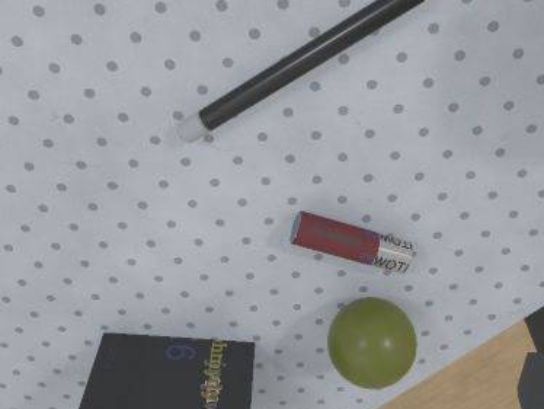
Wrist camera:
true distance the battery near [351, 242] to the ball near [371, 342]: 4.3 centimeters
true distance point [287, 3] to the pen near [312, 56]: 1.9 centimeters
true distance point [319, 354] to point [51, 286]: 13.2 centimeters
true distance point [114, 176] to point [460, 294]: 16.3 centimeters
true distance point [344, 28] to point [348, 128]: 4.3 centimeters
